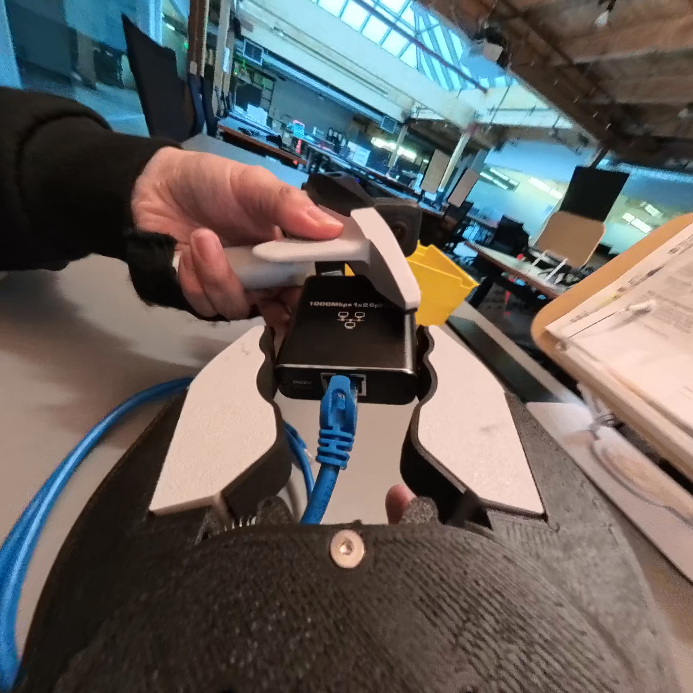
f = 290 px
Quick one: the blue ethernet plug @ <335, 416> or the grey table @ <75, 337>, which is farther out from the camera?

grey table

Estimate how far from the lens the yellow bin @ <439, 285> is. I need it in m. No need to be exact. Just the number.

0.45

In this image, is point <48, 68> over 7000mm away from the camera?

No

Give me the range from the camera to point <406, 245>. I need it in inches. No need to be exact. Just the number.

9

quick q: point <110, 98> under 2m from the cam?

No

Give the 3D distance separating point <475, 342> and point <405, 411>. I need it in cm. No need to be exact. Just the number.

30

